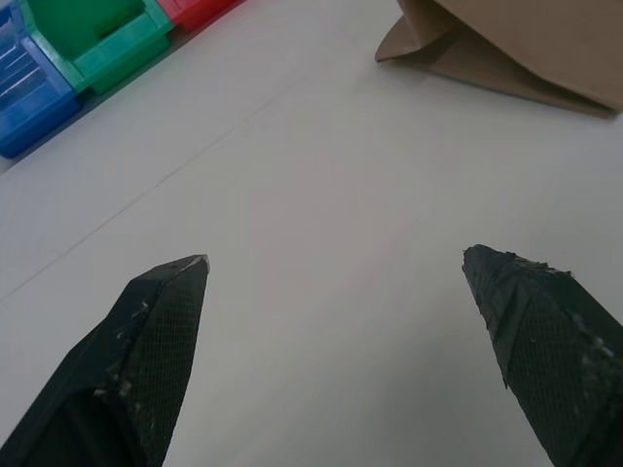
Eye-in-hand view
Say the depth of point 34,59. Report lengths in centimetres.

32.7 cm, roughly.

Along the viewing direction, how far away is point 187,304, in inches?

Looks like 3.3 in.

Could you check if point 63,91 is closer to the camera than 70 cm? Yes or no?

Yes

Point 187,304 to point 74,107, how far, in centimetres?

It's about 35.8 cm.

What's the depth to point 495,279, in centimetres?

8.6 cm.

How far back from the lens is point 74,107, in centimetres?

Point 74,107 sits about 35.4 cm away.

